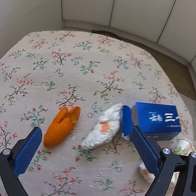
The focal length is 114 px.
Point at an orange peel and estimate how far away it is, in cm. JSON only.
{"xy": [61, 127], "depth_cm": 16.9}
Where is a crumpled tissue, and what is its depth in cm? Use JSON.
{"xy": [103, 131], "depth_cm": 16.2}
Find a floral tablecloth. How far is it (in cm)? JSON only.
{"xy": [55, 63], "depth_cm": 25.3}
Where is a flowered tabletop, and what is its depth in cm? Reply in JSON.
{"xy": [70, 63], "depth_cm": 25.4}
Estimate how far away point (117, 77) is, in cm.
24.5
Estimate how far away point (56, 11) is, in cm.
65.3
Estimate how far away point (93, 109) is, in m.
0.210
